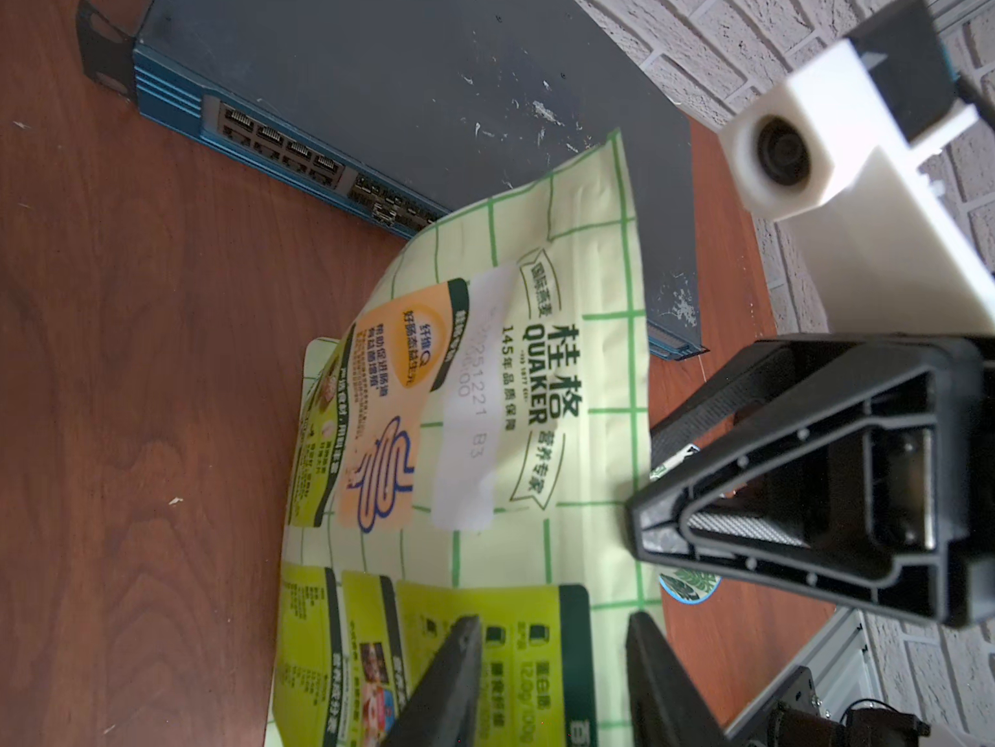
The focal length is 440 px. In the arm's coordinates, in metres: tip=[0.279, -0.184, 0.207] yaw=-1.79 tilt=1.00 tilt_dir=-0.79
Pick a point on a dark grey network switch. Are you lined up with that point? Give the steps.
Dark grey network switch: pixel (416, 115)
Spot straight below the gripper: (517, 618)
Offset right in the image ≈ 0.001 m
Offset up in the image ≈ 0.256 m
Image right, in the arm's axes = (cos(yaw), sin(yaw)) = (cos(-1.79), sin(-1.79)) = (-0.217, -0.976)
Image up, in the arm's axes = (-sin(yaw), cos(yaw)) = (0.976, -0.217)
Move = offset right * image right + offset up * image up = 0.001 * (-0.217, -0.976) + 0.256 * (0.976, -0.217) = (0.250, -0.057) m
New position = tip + move = (0.279, -0.184) + (0.250, -0.057) = (0.529, -0.241) m
Length of the move = sqrt(0.250^2 + (-0.057)^2) = 0.256 m
Lined up (within 0.02 m)? 0.256 >= 0.02, so no
